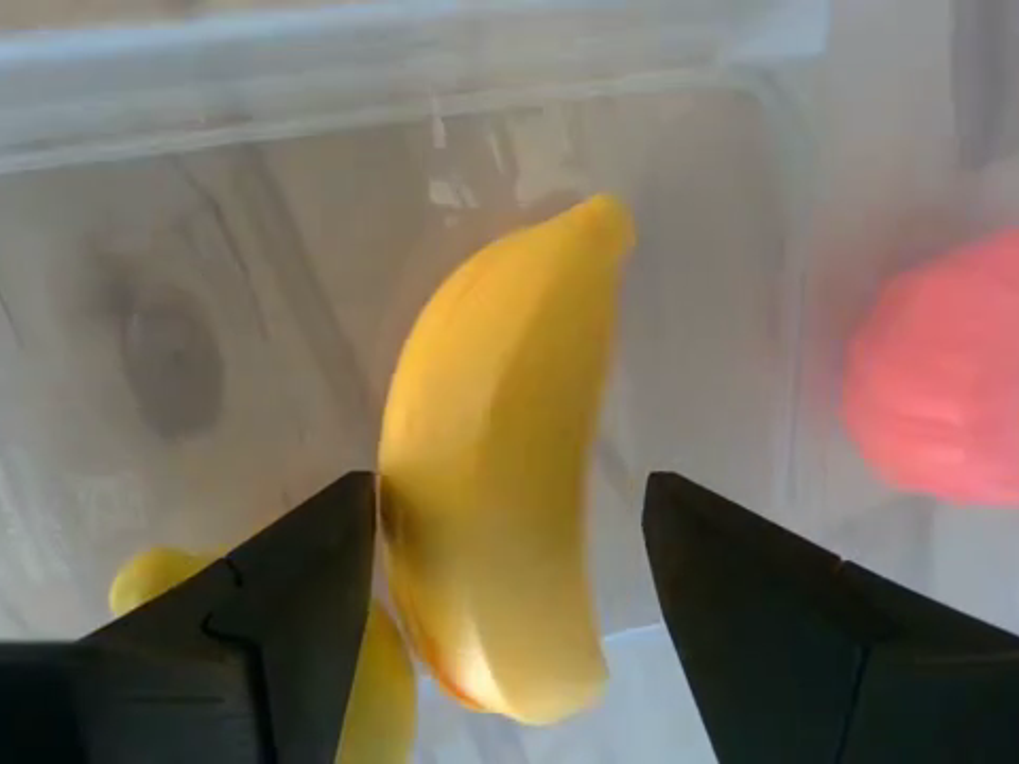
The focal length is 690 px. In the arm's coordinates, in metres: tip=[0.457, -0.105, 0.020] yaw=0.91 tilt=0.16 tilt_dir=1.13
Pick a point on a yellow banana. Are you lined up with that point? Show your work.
Yellow banana: at (499, 467)
Going straight down, the gripper lands at: (525, 508)
Error right in the image ~ -0.005 m
Error up in the image ~ 0.009 m
Image right, in the arm's axes = (cos(yaw), sin(yaw)) = (cos(0.91), sin(0.91)) = (0.614, 0.790)
Image up, in the arm's axes = (-sin(yaw), cos(yaw)) = (-0.790, 0.614)
Move = error right * image right + error up * image up = -0.005 * (0.614, 0.790) + 0.009 * (-0.790, 0.614) = (-0.010, 0.002) m
Target = tip + move = (0.457, -0.105) + (-0.010, 0.002) = (0.447, -0.103) m
Distance to move = sqrt((-0.010)**2 + 0.002**2) = 0.010 m
Lined up (within 0.02 m)? 0.010 < 0.02, so yes
